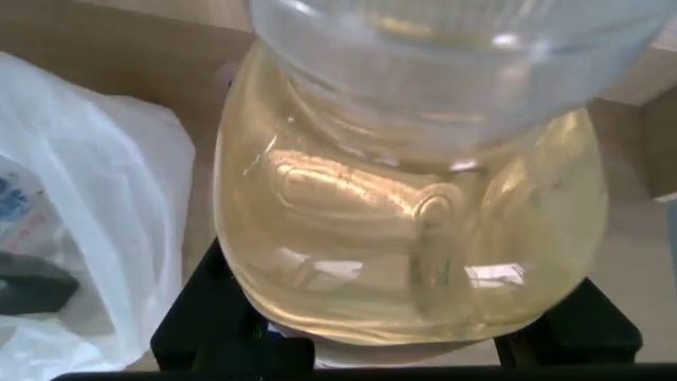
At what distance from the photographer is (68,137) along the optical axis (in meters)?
0.31

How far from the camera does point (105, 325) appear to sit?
285 millimetres

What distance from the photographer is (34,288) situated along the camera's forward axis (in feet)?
0.95

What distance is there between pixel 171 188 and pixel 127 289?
10.2 cm

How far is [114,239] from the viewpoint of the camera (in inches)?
11.73

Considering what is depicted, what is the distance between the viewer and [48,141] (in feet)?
1.00

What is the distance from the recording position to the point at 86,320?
28.7 cm

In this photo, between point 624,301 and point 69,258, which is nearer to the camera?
point 69,258

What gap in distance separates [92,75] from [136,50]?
0.214 ft

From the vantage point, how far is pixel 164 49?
467 millimetres

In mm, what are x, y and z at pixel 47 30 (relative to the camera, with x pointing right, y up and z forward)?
(-384, 208, 453)

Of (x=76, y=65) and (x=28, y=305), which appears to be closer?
(x=28, y=305)

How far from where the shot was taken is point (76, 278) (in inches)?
11.77

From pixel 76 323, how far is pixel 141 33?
378mm

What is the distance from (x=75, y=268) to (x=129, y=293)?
0.192 feet

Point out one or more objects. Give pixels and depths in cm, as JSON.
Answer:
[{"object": "white shopping bag", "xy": [86, 212], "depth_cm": 29.6}, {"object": "wooden counter", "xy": [106, 31], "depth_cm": 46.5}]

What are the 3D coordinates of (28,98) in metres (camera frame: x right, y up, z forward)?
(-0.278, 0.080, 0.307)

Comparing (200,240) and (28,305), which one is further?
(200,240)
